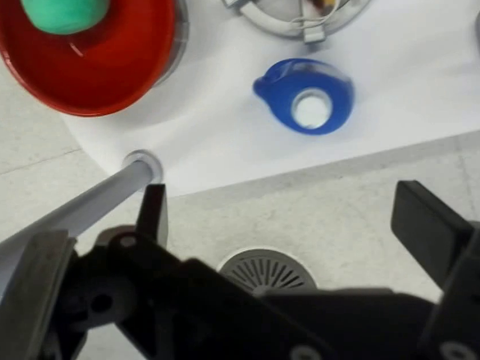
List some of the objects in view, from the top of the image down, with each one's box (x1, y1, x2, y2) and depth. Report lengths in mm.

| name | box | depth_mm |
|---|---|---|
| blue bottle | [253, 59, 354, 135] | 277 |
| gray metal ring | [123, 149, 164, 184] | 431 |
| round floor drain | [219, 249, 316, 295] | 958 |

